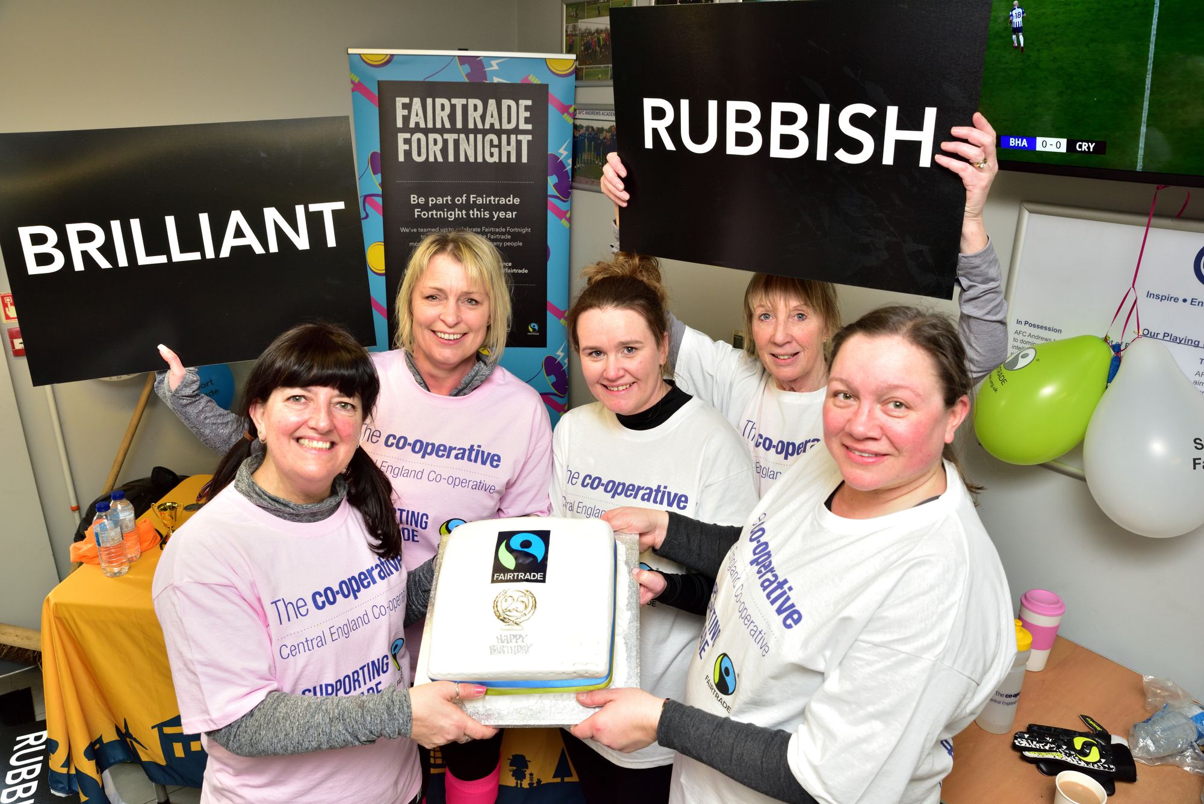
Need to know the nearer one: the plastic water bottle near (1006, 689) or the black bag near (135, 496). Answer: the plastic water bottle
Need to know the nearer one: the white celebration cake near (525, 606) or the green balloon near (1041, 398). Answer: the white celebration cake
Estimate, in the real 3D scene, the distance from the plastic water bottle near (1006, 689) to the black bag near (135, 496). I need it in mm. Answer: about 2252 mm
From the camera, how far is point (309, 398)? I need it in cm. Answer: about 143.6 cm
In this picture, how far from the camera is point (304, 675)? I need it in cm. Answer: about 143.8 cm
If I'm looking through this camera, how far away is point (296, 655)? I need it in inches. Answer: about 56.2 in
